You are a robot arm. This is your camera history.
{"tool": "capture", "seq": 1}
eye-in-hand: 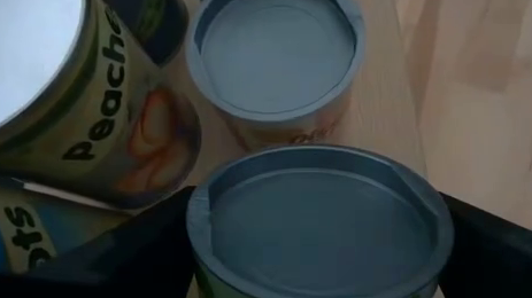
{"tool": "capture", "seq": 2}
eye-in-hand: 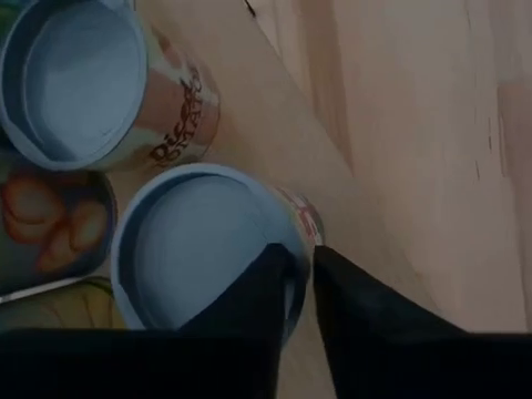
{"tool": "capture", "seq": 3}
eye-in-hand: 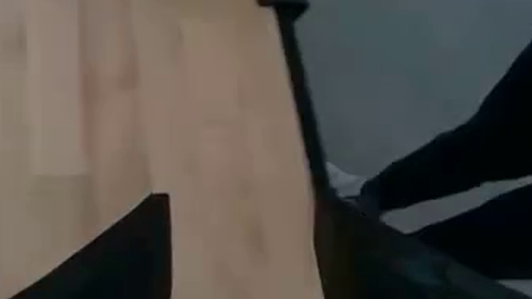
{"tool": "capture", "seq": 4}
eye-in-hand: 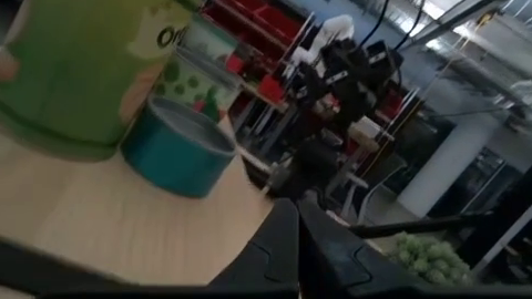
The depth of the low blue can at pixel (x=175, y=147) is 19.1 cm.
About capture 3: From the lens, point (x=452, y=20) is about 209.5 cm away.
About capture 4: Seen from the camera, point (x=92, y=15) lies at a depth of 14.5 cm.
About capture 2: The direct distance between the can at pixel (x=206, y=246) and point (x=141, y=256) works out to 2.3 cm.
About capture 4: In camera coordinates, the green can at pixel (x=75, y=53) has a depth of 15.0 cm.
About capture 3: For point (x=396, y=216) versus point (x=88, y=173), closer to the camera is point (x=88, y=173).
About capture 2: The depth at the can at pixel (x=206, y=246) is 11.1 cm.
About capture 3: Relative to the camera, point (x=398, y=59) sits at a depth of 188.1 cm.
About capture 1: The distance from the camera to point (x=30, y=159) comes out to 10.2 cm.
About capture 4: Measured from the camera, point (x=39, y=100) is 15.3 cm away.
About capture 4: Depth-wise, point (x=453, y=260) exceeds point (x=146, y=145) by 46.7 cm.
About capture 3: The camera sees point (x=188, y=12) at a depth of 48.9 cm.
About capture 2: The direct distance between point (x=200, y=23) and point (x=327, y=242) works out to 12.1 cm.
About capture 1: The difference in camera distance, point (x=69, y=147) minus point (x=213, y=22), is -3.6 cm.
